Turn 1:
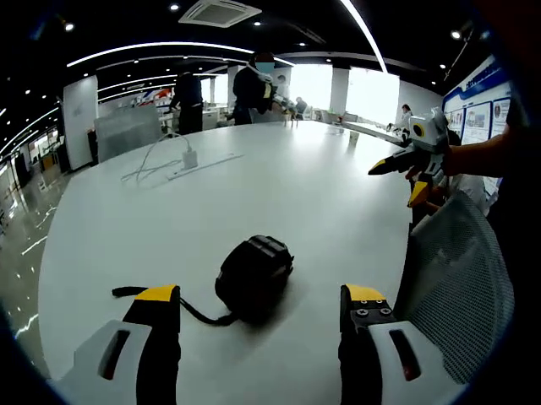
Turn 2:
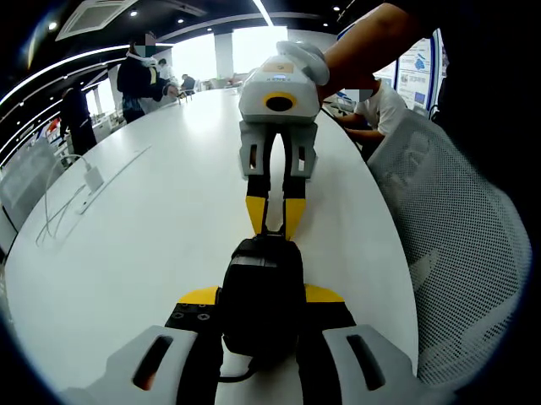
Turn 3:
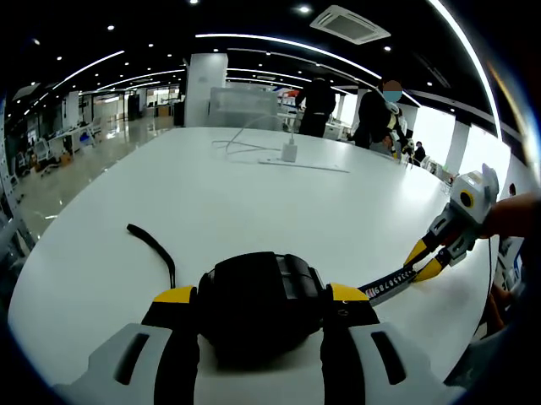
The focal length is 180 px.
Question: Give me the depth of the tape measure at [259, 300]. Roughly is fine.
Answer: Approximately 7 cm.

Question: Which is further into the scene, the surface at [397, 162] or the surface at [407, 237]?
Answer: The surface at [397, 162].

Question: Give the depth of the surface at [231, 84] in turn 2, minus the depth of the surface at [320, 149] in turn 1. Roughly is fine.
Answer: 264 cm.

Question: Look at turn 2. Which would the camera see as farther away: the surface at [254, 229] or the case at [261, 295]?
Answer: The surface at [254, 229].

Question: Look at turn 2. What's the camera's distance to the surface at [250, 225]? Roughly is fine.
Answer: Approximately 22 cm.

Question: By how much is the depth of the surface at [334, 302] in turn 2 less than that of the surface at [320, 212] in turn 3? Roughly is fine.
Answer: 22 cm.

